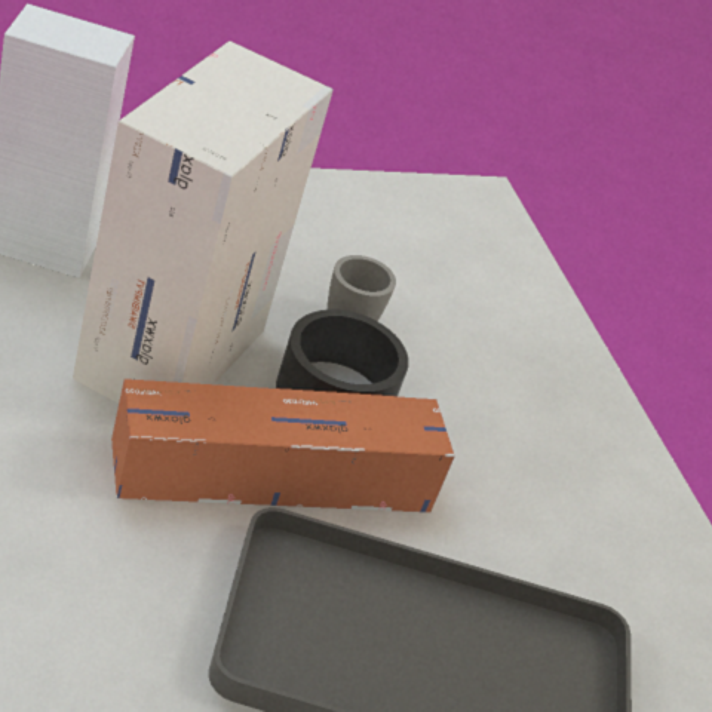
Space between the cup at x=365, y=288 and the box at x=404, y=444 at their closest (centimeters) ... 11.8
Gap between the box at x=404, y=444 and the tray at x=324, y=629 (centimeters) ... 1.9
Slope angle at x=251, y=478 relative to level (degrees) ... 90
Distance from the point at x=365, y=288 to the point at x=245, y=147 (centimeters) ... 27.6
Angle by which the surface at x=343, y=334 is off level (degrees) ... 90
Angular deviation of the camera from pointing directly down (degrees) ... 51
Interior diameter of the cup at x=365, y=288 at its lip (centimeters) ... 4.1
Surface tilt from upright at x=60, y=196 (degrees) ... 0
